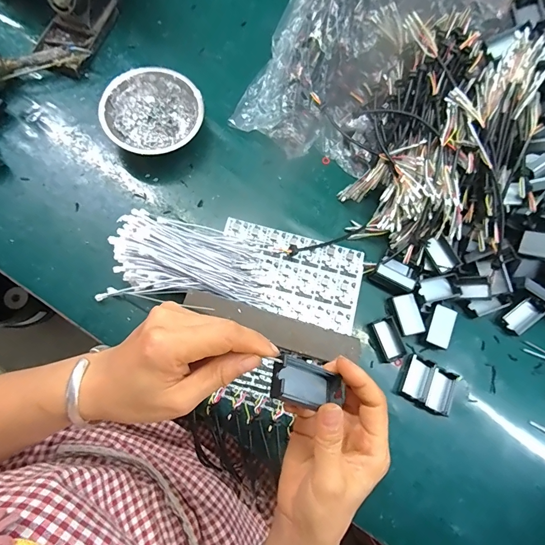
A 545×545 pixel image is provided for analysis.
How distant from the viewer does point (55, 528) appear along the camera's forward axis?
215 mm

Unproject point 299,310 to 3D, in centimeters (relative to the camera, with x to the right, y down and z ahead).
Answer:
(3.1, 4.5, 42.0)

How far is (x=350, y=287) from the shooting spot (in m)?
0.436

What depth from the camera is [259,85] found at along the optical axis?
1.672ft

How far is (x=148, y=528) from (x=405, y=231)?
1.439 feet

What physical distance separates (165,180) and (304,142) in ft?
0.651

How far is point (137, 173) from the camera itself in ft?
1.547

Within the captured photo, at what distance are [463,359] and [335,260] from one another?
0.205 m

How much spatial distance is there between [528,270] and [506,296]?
0.045 meters

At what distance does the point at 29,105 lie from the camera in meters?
0.478

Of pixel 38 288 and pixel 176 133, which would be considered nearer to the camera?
pixel 38 288

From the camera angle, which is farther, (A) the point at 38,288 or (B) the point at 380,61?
(B) the point at 380,61

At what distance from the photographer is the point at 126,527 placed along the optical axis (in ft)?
1.018

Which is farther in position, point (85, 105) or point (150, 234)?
point (85, 105)

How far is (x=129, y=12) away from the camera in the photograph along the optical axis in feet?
1.716

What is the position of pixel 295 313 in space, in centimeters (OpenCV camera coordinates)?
(2.7, 5.0, 41.8)

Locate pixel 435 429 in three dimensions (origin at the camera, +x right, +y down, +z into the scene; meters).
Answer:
(0.195, 0.189, 0.427)

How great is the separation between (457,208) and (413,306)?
127mm

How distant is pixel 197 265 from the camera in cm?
40.6

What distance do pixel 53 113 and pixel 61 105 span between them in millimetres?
16

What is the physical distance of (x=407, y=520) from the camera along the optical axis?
400 millimetres
